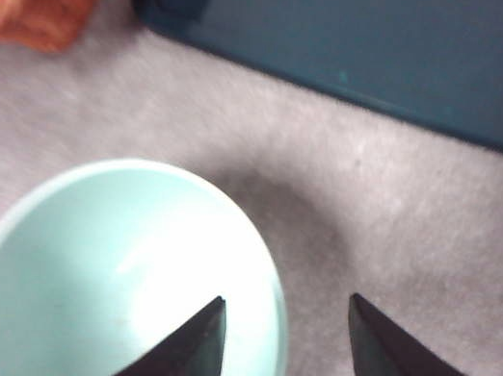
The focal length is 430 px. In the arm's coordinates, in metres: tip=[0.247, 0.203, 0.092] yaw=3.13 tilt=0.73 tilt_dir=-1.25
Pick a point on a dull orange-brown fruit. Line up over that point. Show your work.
Dull orange-brown fruit: at (39, 12)
Where the gripper would land: (328, 321)
Error right in the picture ~ -0.124 m
Error up in the picture ~ 0.138 m
Picture right, in the arm's axes = (cos(yaw), sin(yaw)) = (cos(3.13), sin(3.13)) = (-1.000, 0.012)
Picture up, in the arm's axes = (-sin(yaw), cos(yaw)) = (-0.012, -1.000)
Move = error right * picture right + error up * picture up = -0.124 * (-1.000, 0.012) + 0.138 * (-0.012, -1.000) = (0.122, -0.139) m
Goal = tip + move = (0.247, 0.203) + (0.122, -0.139) = (0.369, 0.064) m
Distance to move = sqrt(0.122**2 + (-0.139)**2) = 0.185 m
Already lined up (within 0.02 m)? 0.185 >= 0.02, so no
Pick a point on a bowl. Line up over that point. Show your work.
Bowl: at (119, 247)
Where the gripper would land: (328, 321)
Error right in the picture ~ -0.092 m
Error up in the picture ~ 0.032 m
Picture right, in the arm's axes = (cos(yaw), sin(yaw)) = (cos(3.13), sin(3.13)) = (-1.000, 0.012)
Picture up, in the arm's axes = (-sin(yaw), cos(yaw)) = (-0.012, -1.000)
Move = error right * picture right + error up * picture up = -0.092 * (-1.000, 0.012) + 0.032 * (-0.012, -1.000) = (0.092, -0.033) m
Goal = tip + move = (0.247, 0.203) + (0.092, -0.033) = (0.339, 0.170) m
Distance to move = sqrt(0.092**2 + (-0.033)**2) = 0.098 m
Already lined up (within 0.02 m)? 0.098 >= 0.02, so no
